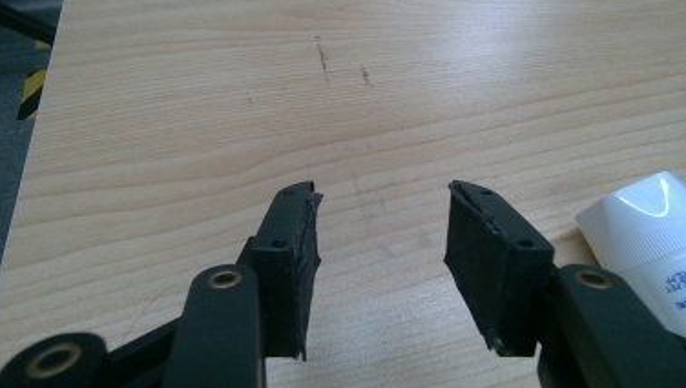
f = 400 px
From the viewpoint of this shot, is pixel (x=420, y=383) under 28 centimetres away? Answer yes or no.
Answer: Yes.
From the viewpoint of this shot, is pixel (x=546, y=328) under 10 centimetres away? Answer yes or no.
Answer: Yes.
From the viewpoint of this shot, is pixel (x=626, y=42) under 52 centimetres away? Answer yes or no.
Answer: Yes.
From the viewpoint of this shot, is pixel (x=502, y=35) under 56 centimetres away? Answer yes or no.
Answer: Yes.
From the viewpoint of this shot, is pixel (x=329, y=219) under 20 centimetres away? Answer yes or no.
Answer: Yes.
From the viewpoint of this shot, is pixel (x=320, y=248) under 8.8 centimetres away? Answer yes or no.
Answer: No.
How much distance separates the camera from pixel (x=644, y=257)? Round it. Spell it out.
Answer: Thirteen centimetres.
